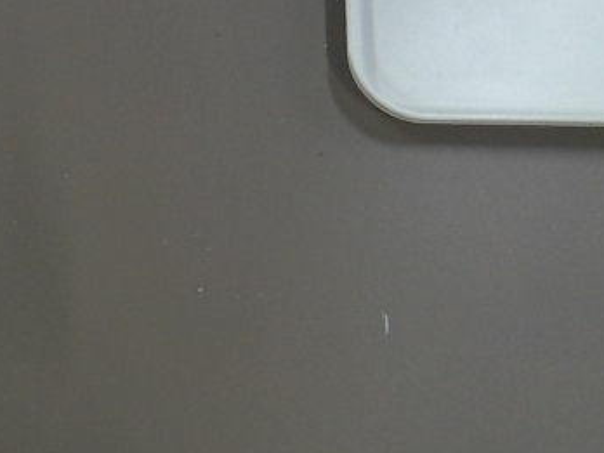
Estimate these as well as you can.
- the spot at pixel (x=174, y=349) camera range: 0.333 m
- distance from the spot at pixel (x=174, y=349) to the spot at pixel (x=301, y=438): 0.064 m
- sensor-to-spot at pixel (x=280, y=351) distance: 0.340 m
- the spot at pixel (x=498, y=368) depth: 0.355 m
